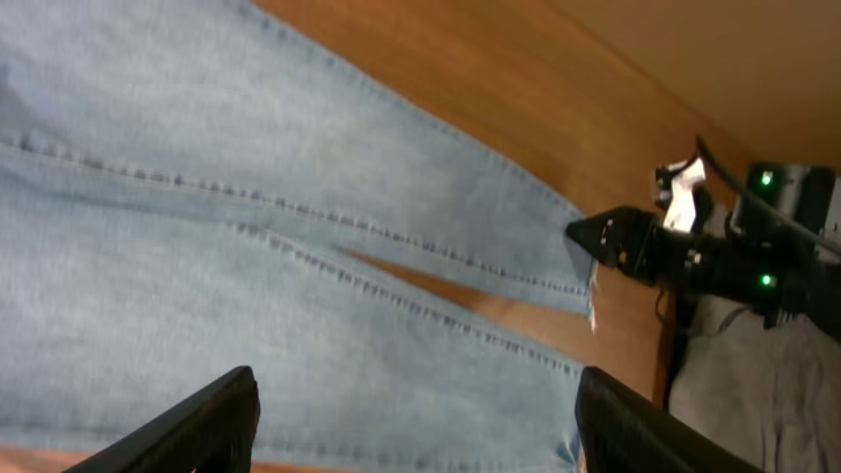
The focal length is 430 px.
| end effector tip to the jeans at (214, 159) distance | 32.2 centimetres. |
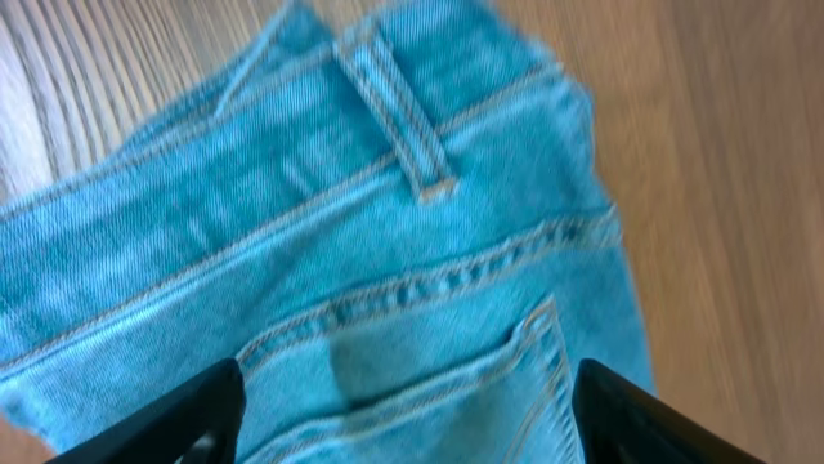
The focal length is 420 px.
| end effector tip to the jeans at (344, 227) distance | 10.3 centimetres. |
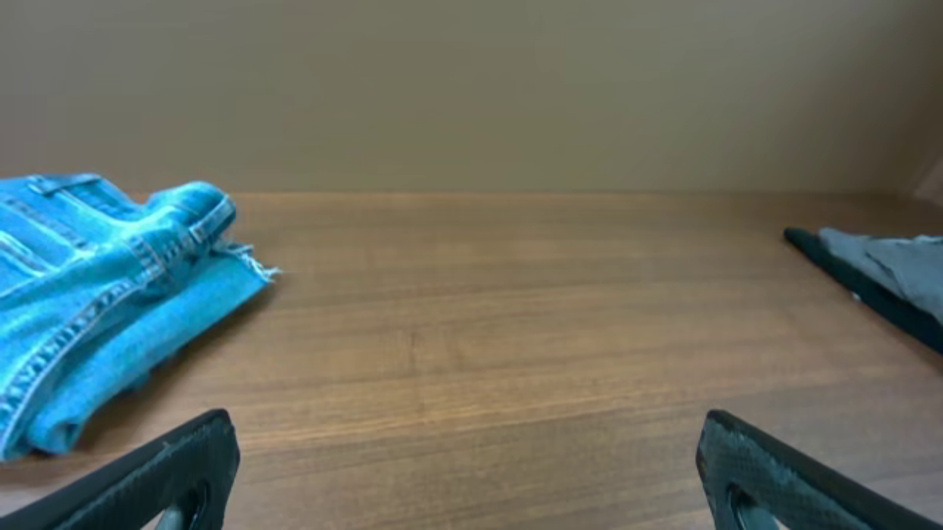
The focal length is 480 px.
| end effector tip to the jeans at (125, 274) distance | 32.0 centimetres. |
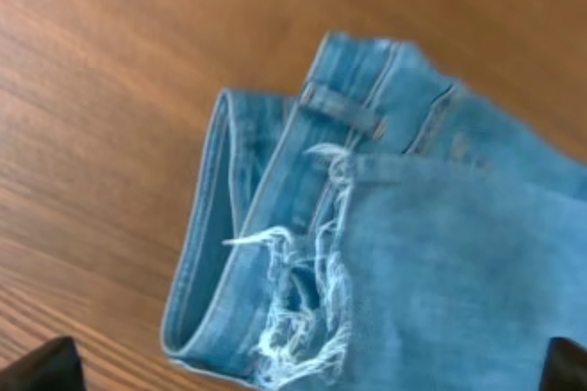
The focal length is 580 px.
| end effector tip to the jeans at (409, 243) distance | 24.2 centimetres. |
